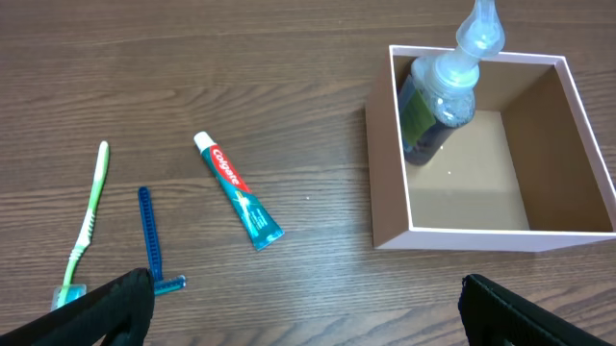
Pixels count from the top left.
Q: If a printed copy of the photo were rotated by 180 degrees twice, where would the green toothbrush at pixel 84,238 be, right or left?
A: Left
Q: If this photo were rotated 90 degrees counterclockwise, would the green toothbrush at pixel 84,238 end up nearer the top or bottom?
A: Bottom
